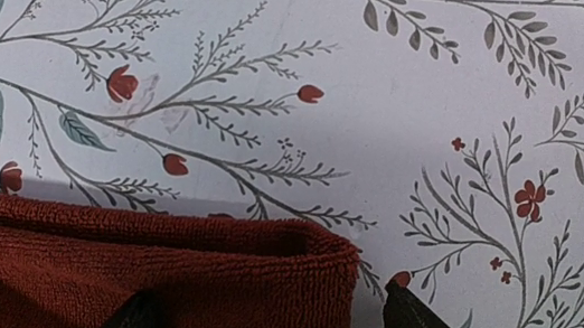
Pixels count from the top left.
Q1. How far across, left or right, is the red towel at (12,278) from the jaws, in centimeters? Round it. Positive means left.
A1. 8

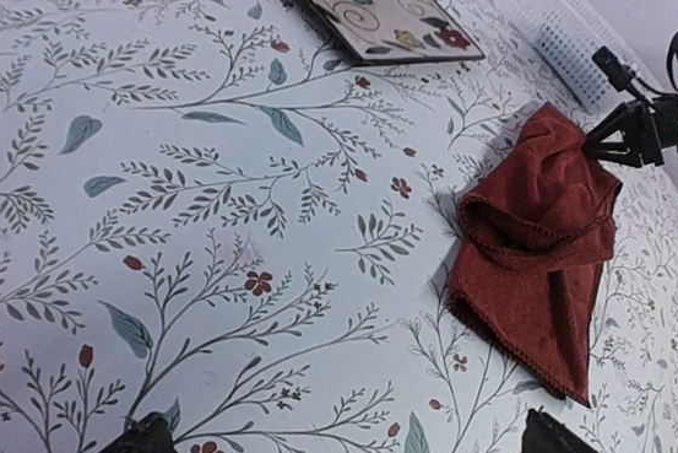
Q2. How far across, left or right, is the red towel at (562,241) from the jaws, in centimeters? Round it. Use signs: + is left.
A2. -15

